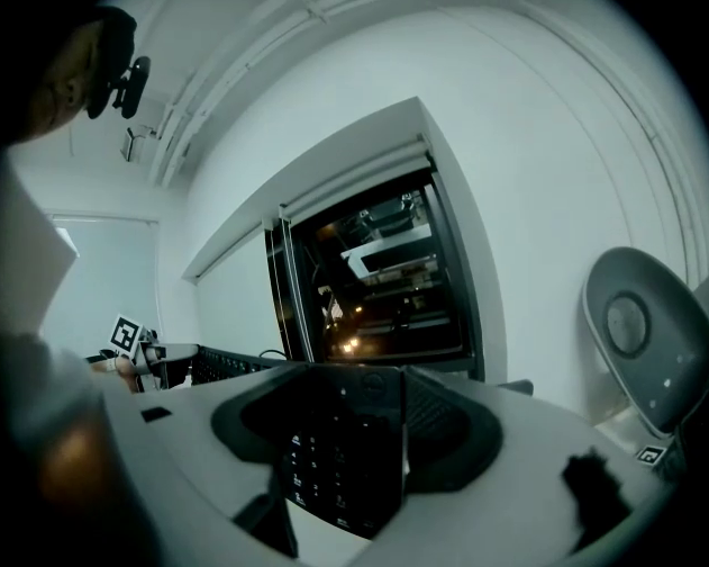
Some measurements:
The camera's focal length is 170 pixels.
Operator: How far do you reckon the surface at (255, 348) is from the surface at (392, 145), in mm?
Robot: 1234 millimeters
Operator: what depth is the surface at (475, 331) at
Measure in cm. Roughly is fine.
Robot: 52 centimeters
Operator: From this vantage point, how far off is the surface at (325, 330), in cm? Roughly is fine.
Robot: 82 centimeters
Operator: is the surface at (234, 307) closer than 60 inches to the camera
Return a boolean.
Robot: true
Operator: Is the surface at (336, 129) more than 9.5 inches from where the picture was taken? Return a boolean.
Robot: true
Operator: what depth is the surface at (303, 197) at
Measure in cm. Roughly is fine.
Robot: 73 centimeters
